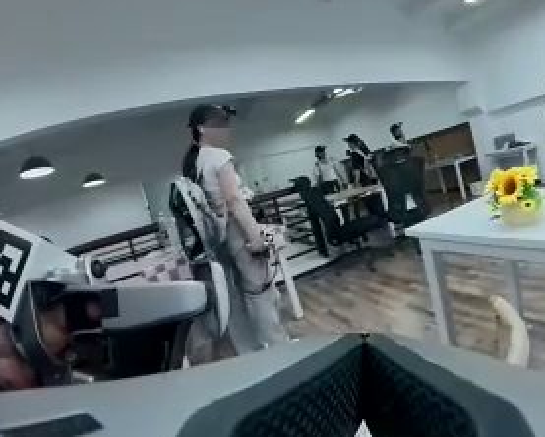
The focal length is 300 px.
point (333, 308) depth from viewpoint	2.34 m
camera-nearest of point (435, 52) and point (113, 174)	point (435, 52)
point (370, 294) z-depth	2.33 m
Euclidean distance point (435, 52) to point (333, 308)	4.43 m
camera depth of point (422, 103)	5.31 m
Euclidean point (89, 197)–point (370, 294)	7.57 m
